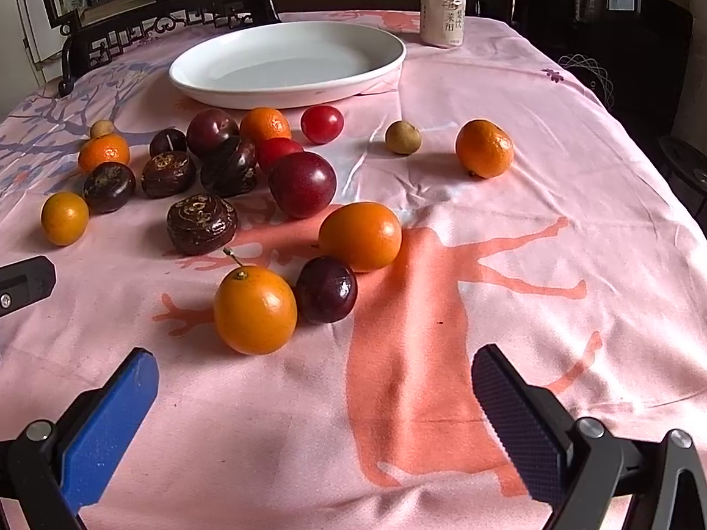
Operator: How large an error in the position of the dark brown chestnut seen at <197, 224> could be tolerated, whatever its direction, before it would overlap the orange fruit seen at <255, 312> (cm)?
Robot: 5.5 centimeters
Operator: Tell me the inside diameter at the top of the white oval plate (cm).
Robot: 24.7 centimeters
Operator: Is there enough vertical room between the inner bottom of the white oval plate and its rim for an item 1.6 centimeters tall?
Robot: yes
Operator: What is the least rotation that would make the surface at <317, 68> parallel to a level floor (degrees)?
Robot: 1°
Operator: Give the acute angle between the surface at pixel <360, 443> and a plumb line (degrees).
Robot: 90°
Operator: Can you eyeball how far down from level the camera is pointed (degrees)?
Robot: 50°
